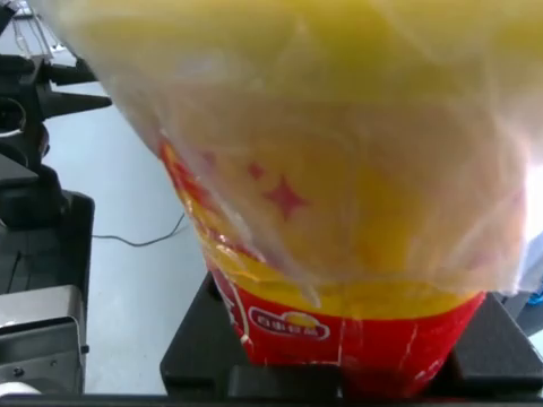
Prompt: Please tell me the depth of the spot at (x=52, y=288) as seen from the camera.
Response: About 19.0 inches

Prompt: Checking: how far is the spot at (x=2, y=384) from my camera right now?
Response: About 16.3 inches

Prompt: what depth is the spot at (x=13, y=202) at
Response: About 20.5 inches

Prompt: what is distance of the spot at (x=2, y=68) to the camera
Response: About 17.6 inches

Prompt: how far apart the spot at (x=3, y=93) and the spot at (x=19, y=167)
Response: About 3.7 inches

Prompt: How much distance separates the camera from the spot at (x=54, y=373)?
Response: About 16.9 inches

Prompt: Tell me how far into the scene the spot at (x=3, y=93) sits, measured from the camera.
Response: About 17.6 inches

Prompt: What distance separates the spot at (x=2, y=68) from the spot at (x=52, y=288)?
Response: About 10.5 inches

